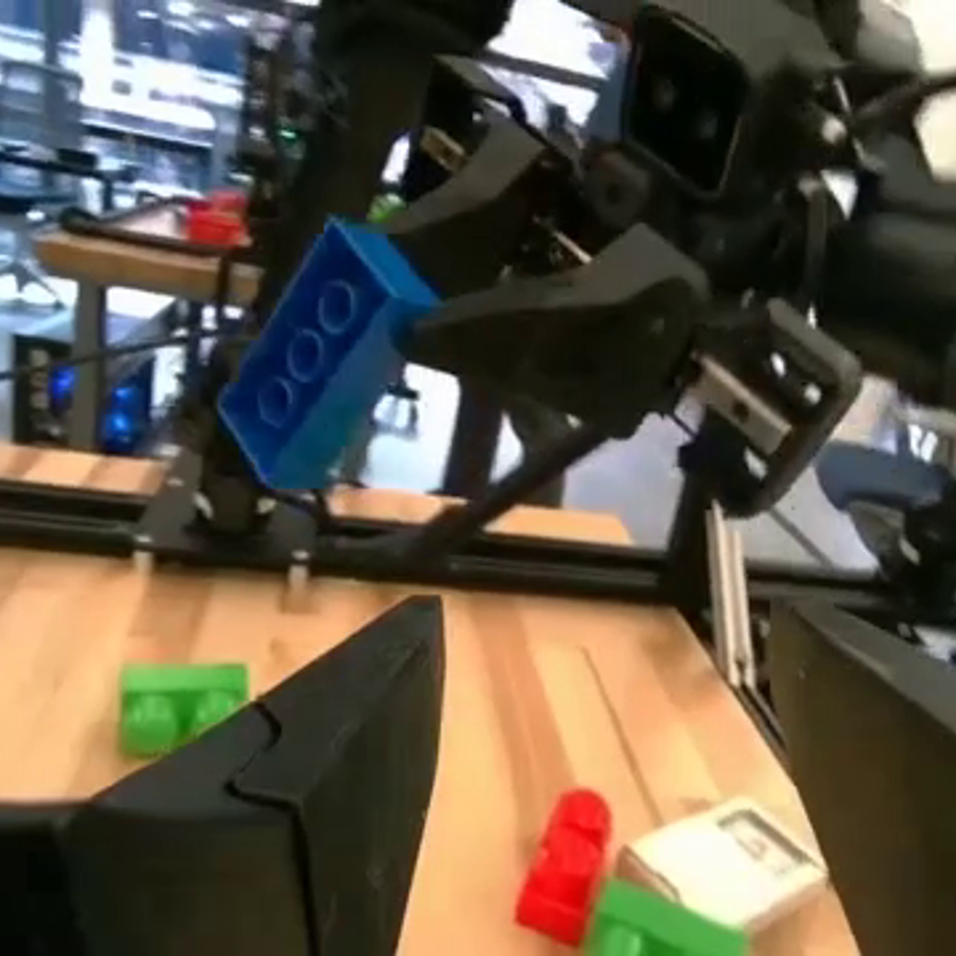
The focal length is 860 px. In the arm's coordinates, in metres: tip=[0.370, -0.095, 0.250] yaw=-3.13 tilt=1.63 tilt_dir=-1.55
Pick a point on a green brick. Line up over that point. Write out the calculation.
Green brick: at (633, 912)
Where the gripper would land: below the image
Error right in the image ~ 0.070 m
Error up in the image ~ 0.199 m
Image right, in the arm's axes = (cos(yaw), sin(yaw)) = (cos(-3.13), sin(-3.13)) = (-1.000, -0.012)
Image up, in the arm's axes = (-sin(yaw), cos(yaw)) = (0.012, -1.000)
Move = error right * image right + error up * image up = 0.070 * (-1.000, -0.012) + 0.199 * (0.012, -1.000) = (-0.068, -0.200) m
Goal = tip + move = (0.370, -0.095) + (-0.068, -0.200) = (0.302, -0.295) m
Length of the move = sqrt((-0.068)**2 + (-0.200)**2) = 0.211 m
Lined up before the move (within 0.02 m)? 0.211 >= 0.02, so no
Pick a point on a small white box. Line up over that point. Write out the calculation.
Small white box: at (723, 861)
Where the gripper would land: below the image
Error right in the image ~ 0.122 m
Error up in the image ~ 0.250 m
Image right, in the arm's axes = (cos(yaw), sin(yaw)) = (cos(-3.13), sin(-3.13)) = (-1.000, -0.012)
Image up, in the arm's axes = (-sin(yaw), cos(yaw)) = (0.012, -1.000)
Move = error right * image right + error up * image up = 0.122 * (-1.000, -0.012) + 0.250 * (0.012, -1.000) = (-0.119, -0.251) m
Goal = tip + move = (0.370, -0.095) + (-0.119, -0.251) = (0.251, -0.346) m
Length of the move = sqrt((-0.119)**2 + (-0.251)**2) = 0.278 m
Lined up before the move (within 0.02 m)? 0.278 >= 0.02, so no
